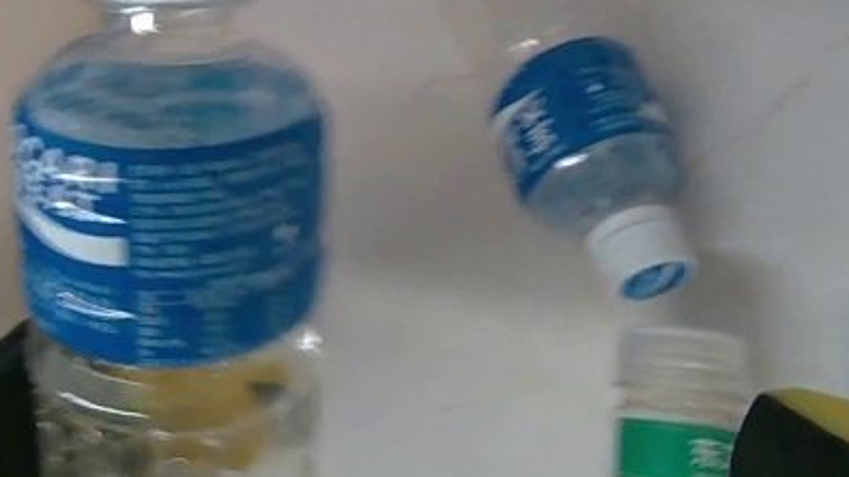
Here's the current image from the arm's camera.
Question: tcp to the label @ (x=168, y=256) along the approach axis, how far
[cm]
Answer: 5.3 centimeters ahead.

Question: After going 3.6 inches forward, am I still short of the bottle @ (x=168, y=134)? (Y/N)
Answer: N.

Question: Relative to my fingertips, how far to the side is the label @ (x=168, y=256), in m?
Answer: Roughly 0.027 meters left for the label @ (x=168, y=256).

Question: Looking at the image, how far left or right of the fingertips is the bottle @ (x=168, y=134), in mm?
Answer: 26 millimeters left or so.

